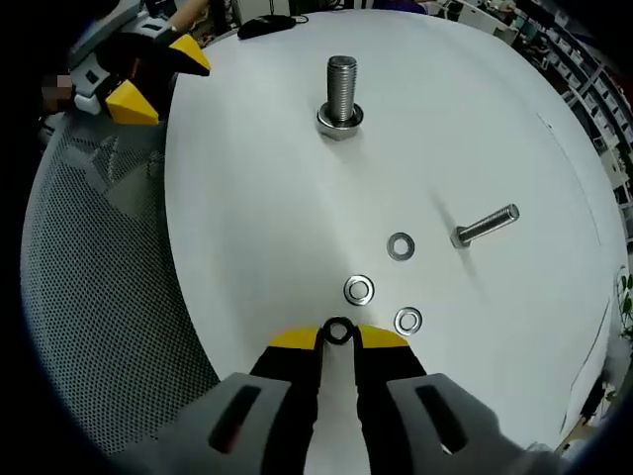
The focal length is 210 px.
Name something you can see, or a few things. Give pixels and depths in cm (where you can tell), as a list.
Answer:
- mesh chair (99, 297)
- threaded stud (341, 94): 11.6 cm
- washer (339, 331): 12.3 cm
- slimmer bolt (485, 226): 9.8 cm

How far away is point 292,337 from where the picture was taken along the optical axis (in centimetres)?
8.8

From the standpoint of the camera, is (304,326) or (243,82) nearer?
(304,326)

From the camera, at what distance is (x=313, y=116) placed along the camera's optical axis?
0.17 metres

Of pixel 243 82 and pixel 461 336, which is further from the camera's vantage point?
pixel 243 82

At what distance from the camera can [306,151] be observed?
0.16 meters

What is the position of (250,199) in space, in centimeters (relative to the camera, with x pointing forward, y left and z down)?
(14.7, 5.8, -2.7)

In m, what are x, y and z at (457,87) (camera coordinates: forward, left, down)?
(0.184, -0.171, -0.196)

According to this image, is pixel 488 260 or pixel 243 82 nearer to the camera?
pixel 488 260

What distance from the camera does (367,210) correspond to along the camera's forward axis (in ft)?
0.47

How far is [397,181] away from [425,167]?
31 millimetres

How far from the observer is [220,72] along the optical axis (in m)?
0.20

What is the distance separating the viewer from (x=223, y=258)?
13.7cm

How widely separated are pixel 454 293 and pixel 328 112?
162mm

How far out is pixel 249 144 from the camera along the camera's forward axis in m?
0.16

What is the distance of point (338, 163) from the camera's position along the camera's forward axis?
0.15 metres

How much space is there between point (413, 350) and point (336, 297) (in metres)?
0.07

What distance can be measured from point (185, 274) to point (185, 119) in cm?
18.8
